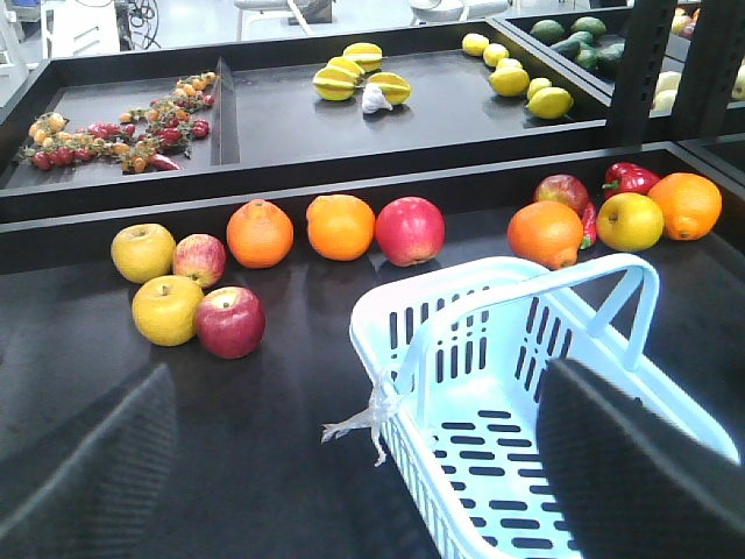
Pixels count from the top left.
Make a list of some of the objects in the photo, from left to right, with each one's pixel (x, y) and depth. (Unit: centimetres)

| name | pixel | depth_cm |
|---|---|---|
| yellow apple | [141, 253] | 74.5 |
| red chili pepper | [160, 161] | 104.2 |
| yellow apple | [164, 308] | 65.1 |
| red apple | [201, 257] | 74.1 |
| red apple | [229, 322] | 63.0 |
| orange fruit | [260, 234] | 76.2 |
| orange fruit | [340, 227] | 76.6 |
| garlic bulb | [374, 99] | 122.0 |
| red apple | [409, 231] | 74.6 |
| light blue plastic basket | [470, 345] | 59.2 |
| yellow lemon | [506, 82] | 125.5 |
| green avocado | [547, 32] | 151.4 |
| orange fruit | [548, 233] | 73.1 |
| yellow lemon | [552, 103] | 115.5 |
| red apple | [568, 190] | 82.2 |
| red chili pepper | [588, 218] | 82.3 |
| green avocado | [596, 27] | 152.4 |
| red chili pepper | [622, 176] | 85.4 |
| yellow apple | [626, 221] | 75.7 |
| orange fruit | [690, 204] | 77.3 |

